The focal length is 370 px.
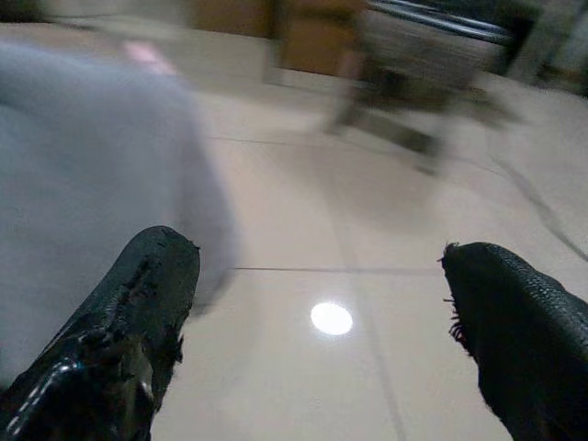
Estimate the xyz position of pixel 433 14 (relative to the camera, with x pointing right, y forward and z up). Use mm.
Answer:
(400, 1067, 582)

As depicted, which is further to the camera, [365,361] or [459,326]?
[365,361]

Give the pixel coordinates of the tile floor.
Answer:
(367, 239)

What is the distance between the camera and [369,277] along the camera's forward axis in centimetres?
87.8

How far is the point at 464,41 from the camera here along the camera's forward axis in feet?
3.305

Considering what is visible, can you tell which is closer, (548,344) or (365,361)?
(548,344)

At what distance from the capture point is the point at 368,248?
0.939m

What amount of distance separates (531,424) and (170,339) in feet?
0.231

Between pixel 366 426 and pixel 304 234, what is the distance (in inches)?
17.42

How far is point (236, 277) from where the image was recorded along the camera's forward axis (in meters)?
0.817

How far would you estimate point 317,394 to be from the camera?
668 millimetres

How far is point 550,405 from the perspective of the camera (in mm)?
65

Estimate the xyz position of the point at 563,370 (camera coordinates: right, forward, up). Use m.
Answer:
(0.046, 0.063, -0.026)

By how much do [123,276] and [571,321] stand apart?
8.0 cm

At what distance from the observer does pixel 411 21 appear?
3.452 feet

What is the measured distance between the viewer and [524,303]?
7.1cm

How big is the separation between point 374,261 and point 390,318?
0.499ft

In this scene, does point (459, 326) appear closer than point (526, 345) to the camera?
No
